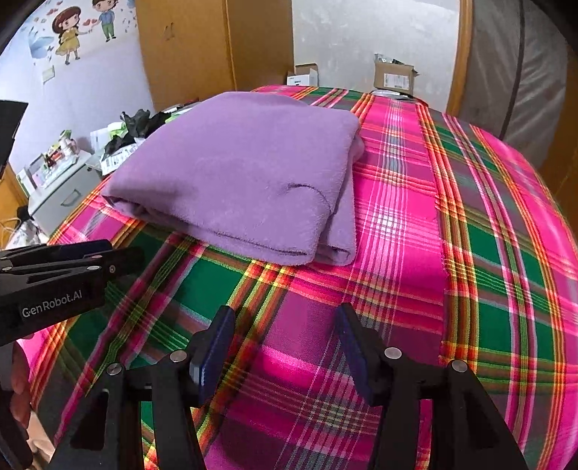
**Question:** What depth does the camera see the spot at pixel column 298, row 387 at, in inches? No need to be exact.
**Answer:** ~4 in

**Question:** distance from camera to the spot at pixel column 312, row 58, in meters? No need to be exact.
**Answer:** ~1.12 m

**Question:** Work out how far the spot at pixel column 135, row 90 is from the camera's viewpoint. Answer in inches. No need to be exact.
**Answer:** ~43 in

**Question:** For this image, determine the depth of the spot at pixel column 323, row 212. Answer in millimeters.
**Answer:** ~122 mm

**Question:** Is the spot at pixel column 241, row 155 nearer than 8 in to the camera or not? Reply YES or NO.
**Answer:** YES

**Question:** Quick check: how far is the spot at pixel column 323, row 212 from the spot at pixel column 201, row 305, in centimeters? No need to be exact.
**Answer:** ~9 cm

